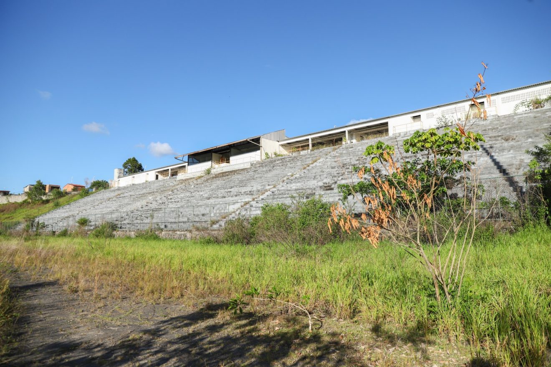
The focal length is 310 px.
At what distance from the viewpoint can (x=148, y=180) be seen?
44.6 metres

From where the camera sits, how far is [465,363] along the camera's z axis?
2914 millimetres

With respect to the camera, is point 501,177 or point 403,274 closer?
point 403,274

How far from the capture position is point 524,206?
30.7ft

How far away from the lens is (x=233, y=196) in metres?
21.6

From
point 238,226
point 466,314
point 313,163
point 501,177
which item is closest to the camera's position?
point 466,314

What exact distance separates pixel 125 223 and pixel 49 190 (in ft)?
219

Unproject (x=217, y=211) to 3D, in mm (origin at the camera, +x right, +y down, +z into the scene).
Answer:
(-3337, 1603, 18016)

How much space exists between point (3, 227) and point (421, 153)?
32150 mm

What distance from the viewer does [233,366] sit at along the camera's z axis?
299cm

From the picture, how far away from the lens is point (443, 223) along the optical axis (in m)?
9.29

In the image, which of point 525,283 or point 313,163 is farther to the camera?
point 313,163

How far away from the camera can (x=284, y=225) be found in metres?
11.5

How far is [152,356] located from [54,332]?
1.59 meters

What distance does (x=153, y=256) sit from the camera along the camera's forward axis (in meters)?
8.67

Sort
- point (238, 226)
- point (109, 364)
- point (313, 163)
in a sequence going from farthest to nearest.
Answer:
point (313, 163), point (238, 226), point (109, 364)

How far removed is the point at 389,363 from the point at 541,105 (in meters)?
26.4

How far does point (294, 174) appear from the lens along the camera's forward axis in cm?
2281

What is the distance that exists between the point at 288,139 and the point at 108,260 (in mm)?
28431

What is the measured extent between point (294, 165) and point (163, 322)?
73.5 feet

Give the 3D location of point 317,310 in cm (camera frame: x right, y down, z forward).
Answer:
(60, 184, 455)

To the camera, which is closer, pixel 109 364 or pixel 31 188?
pixel 109 364

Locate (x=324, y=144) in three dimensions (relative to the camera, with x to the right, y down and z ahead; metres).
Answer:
(5.18, -4.07, 32.94)
